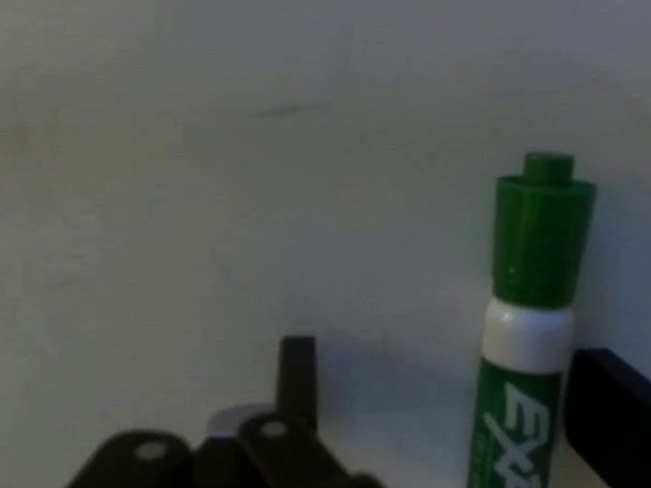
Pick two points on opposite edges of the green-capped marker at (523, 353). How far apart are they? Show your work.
Actual span ≈ 1.6 cm
Opposite edges: (482, 349), (569, 358)
Span in pixels = √((569 − 482)² + (358 − 349)²) = 87 px
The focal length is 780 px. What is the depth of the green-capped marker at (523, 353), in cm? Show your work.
Distance = focal length × actual span ÷ span in pixels = 780 × 1.6 ÷ 87 = 14.3 cm
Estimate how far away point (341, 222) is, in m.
0.161
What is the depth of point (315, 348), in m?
0.155
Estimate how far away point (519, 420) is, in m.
0.150
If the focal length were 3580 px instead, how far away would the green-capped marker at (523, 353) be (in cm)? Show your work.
Distance = focal length × actual span ÷ span in pixels = 3580 × 1.6 ÷ 87 = 65.8 cm
